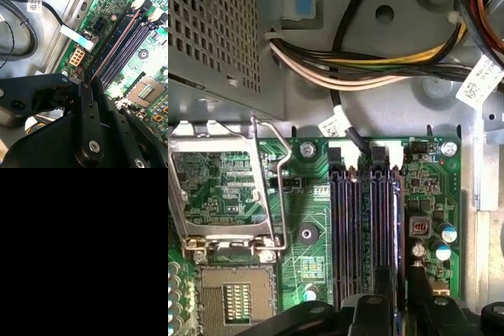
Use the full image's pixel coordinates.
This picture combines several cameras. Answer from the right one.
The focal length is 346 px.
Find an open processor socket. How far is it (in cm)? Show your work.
Pixel: (236, 296)
Opposite edges: (200, 304), (276, 302)
Size in the image = √((276 − 200)² + (304 − 302)²) = 76 px
Real size ≈ 4.1 cm
Distance = focal length × real size ÷ size in the image = 346 × 4.1 ÷ 76 = 18.7 cm
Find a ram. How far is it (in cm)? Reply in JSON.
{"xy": [398, 231], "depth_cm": 16.6}
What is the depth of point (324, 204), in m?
0.178
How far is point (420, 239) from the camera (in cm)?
17.4
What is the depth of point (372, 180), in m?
0.164
